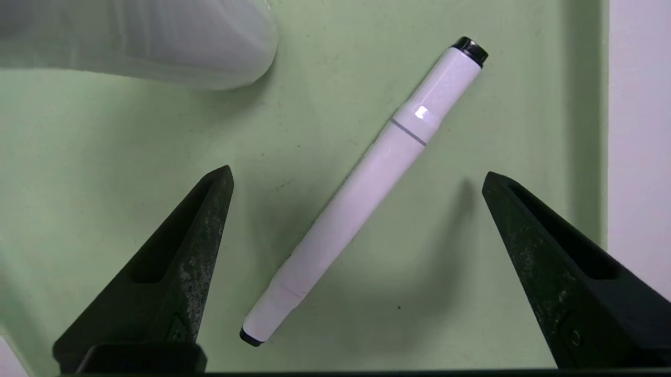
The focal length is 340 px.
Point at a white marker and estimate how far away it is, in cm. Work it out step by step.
Location: (361, 191)
Edge pixels: (247, 341), (476, 44)
Span in pixels = √((476 - 247)² + (341 - 44)²) = 375 px
Physical span ≈ 15.1 cm
Depth = focal length · physical span / span in pixels = 340 · 15.1 / 375 = 13.7 cm
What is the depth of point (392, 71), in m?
0.130
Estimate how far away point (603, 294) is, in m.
0.070
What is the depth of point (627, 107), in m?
0.131
